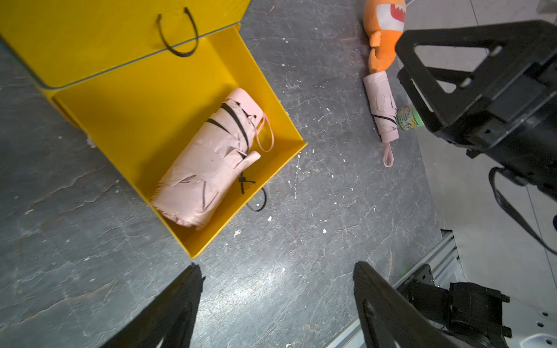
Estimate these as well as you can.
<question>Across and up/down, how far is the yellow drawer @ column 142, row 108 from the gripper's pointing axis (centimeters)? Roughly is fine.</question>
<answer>left 15, up 4</answer>
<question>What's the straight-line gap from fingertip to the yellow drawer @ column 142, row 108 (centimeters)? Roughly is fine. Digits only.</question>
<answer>23</answer>
